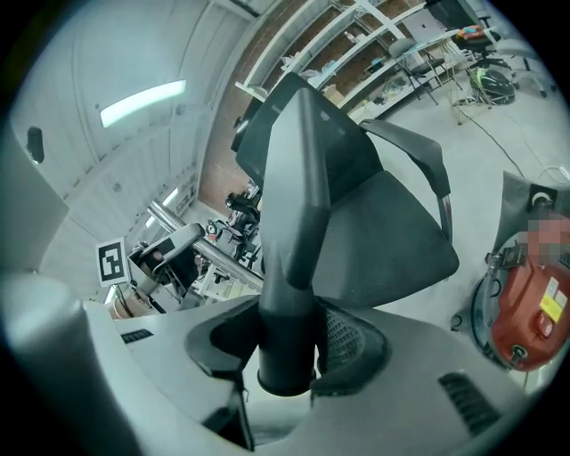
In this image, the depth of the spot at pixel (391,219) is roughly 0.353 m.
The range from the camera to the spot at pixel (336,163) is 0.477 m.
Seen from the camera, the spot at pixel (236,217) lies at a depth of 4.163 m.
